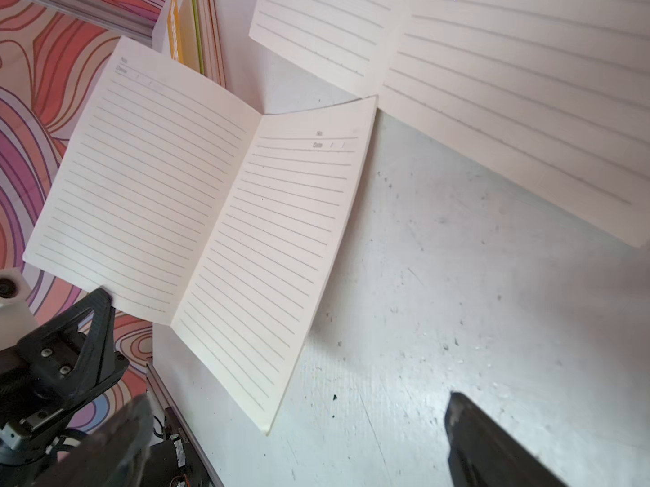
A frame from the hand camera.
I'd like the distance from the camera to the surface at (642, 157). 0.108 meters
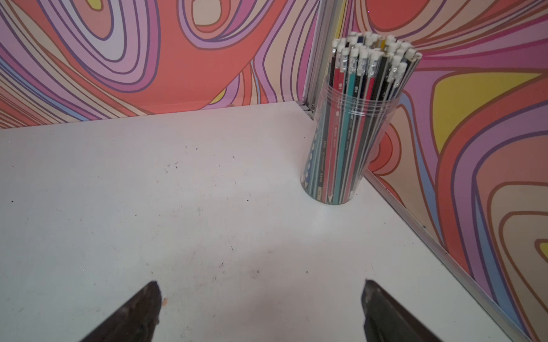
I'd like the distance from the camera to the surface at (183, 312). 0.195 meters
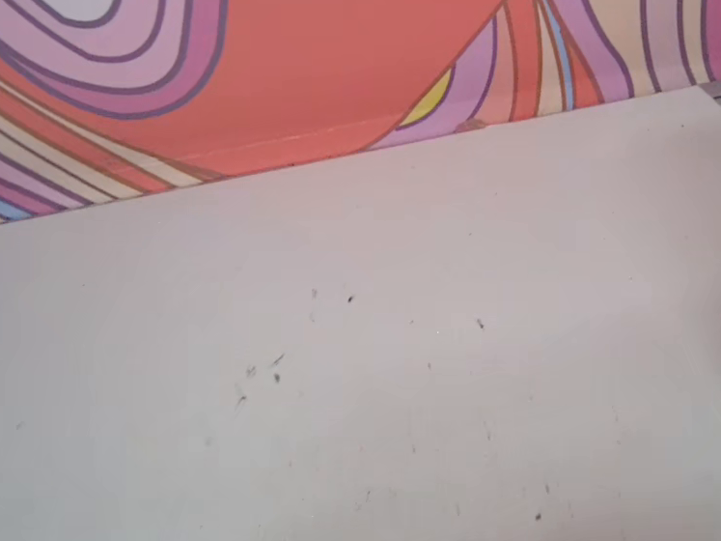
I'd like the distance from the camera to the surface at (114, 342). 0.354 meters
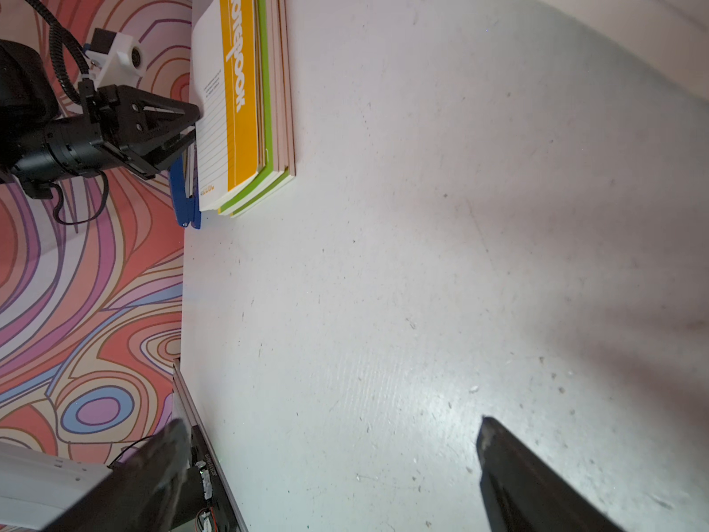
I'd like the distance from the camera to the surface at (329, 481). 0.231 meters
